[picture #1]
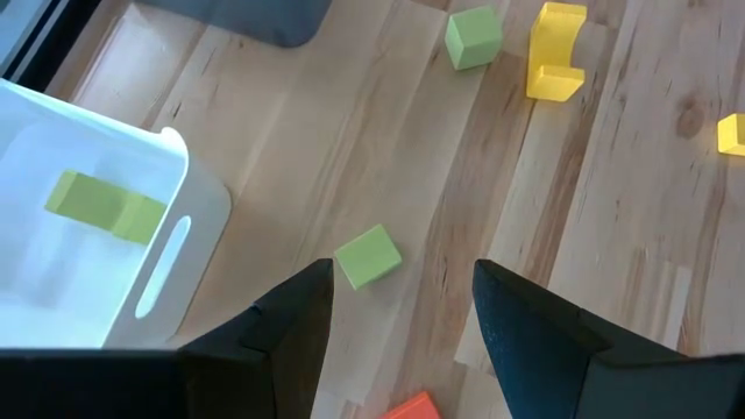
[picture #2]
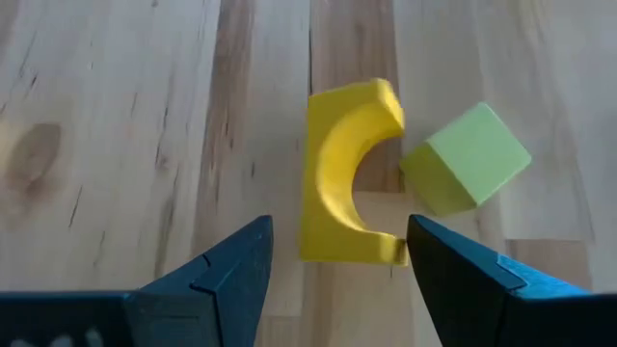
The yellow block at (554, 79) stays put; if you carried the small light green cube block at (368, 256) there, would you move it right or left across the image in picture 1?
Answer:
right
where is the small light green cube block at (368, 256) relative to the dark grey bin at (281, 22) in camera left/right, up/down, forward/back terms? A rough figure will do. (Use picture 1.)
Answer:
right: 3 inches, down: 7 inches, back: 1 inch
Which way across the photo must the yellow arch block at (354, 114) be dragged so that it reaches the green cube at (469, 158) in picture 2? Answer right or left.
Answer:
right
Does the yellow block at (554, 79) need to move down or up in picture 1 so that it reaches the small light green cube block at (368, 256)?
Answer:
down
